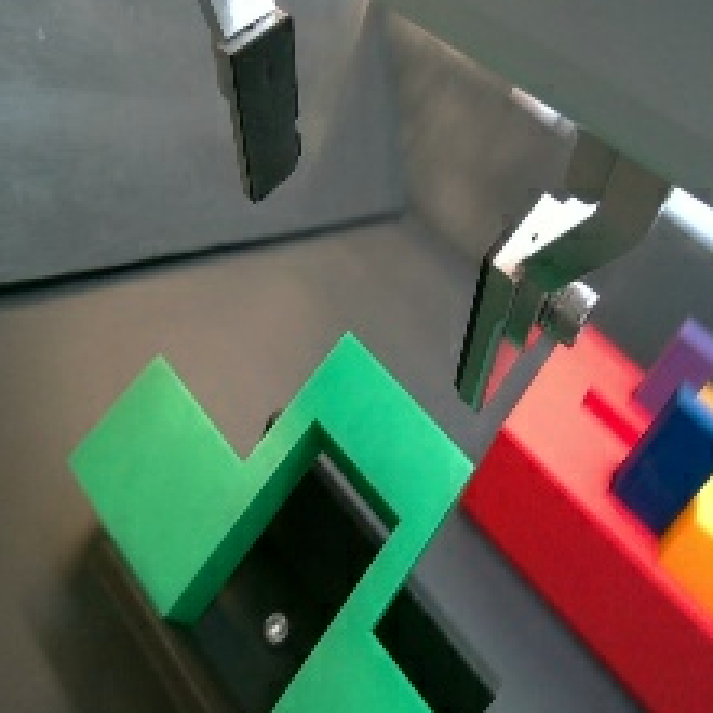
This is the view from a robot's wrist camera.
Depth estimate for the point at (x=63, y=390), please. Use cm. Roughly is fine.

24 cm

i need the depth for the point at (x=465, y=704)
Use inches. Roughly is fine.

7 in

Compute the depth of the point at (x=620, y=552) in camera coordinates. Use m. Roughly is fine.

0.27 m

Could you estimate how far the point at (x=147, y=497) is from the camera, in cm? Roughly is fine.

18 cm

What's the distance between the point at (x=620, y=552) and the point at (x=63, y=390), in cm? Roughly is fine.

29 cm

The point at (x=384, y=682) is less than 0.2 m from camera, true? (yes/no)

yes

